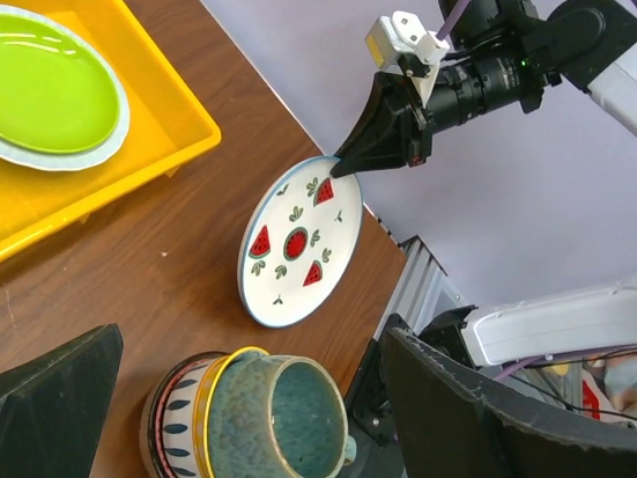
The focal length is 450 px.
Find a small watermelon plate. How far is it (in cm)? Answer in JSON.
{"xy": [302, 234], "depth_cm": 51.6}
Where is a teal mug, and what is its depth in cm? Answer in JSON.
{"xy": [268, 454], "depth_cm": 29.4}
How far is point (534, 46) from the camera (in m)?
0.379
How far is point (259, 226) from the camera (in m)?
0.448
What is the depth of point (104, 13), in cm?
50.8
